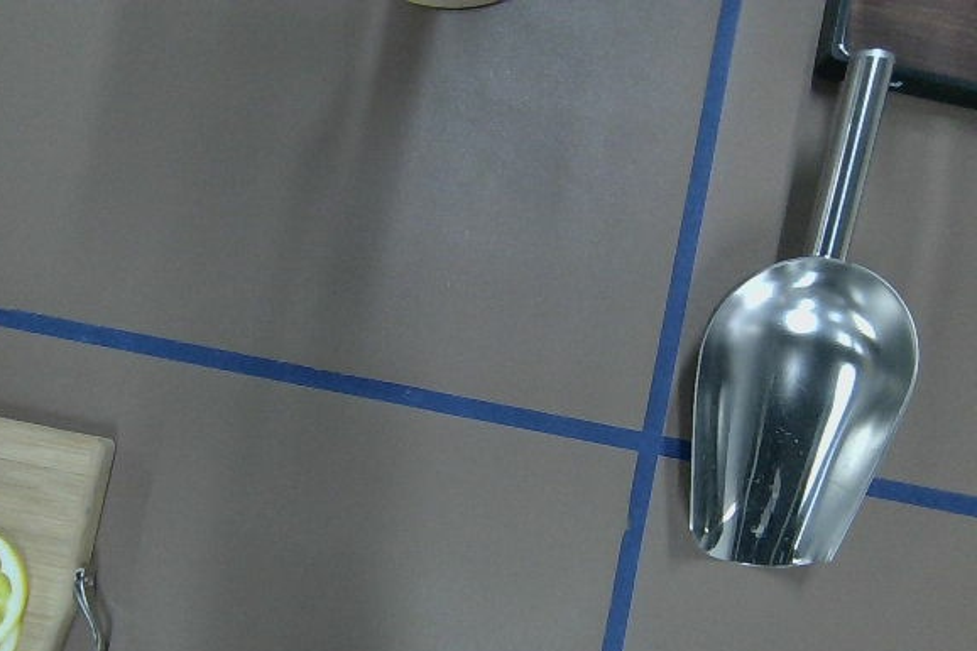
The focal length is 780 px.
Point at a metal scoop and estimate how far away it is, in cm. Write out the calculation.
Location: (805, 376)
Endpoints: (747, 281), (917, 353)
Size in pixels = sqrt((917 - 747)**2 + (353 - 281)**2) = 185 px
Real size ~ 8.0 cm
Distance = focal length * real size / size in pixels = 780 * 8.0 / 185 = 33.7 cm
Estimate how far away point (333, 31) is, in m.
0.40
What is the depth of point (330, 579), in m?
0.39
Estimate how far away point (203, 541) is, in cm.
38.6
